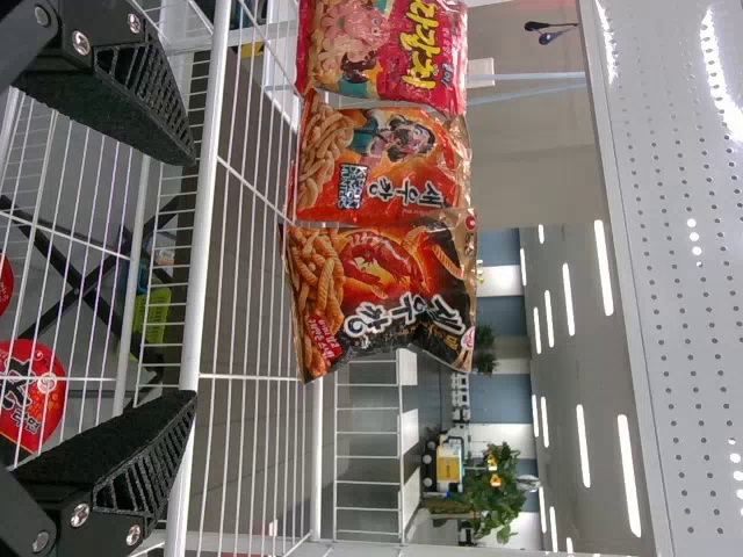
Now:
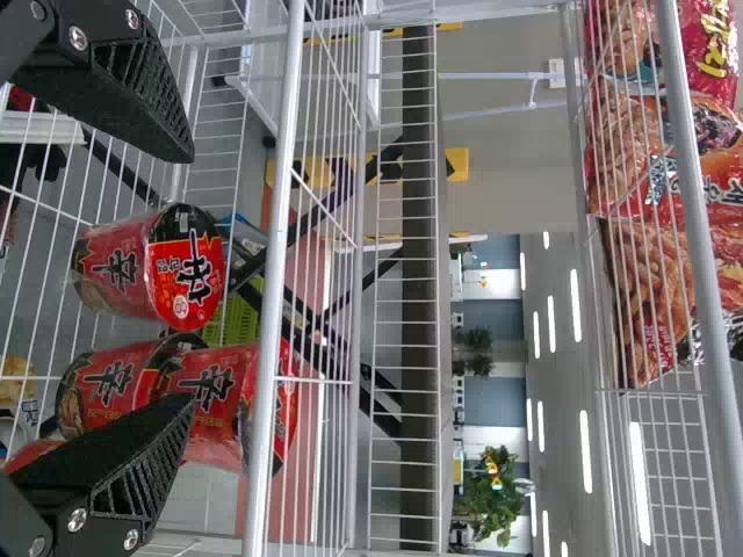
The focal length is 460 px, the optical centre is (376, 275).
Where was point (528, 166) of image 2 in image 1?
[527, 158]
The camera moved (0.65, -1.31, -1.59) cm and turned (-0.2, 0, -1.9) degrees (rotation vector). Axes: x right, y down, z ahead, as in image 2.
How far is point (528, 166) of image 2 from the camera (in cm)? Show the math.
Match in image 1: (527, 158)
Lens distortion: small
Corrected for the turn = (527, 158) rotated by (0.2, 0, 1.9) degrees = (531, 161)
Shift in y = 161 - 166 = -5 px, too small to triangulate
Depth ≈ 162.5 cm
